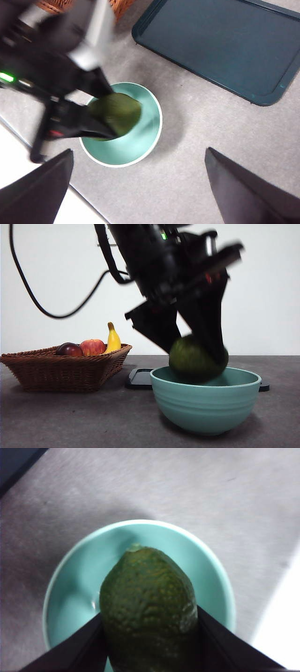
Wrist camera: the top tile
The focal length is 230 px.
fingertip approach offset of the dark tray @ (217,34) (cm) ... 29.5
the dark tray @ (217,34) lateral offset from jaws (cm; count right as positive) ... 13.0
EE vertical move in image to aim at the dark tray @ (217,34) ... up
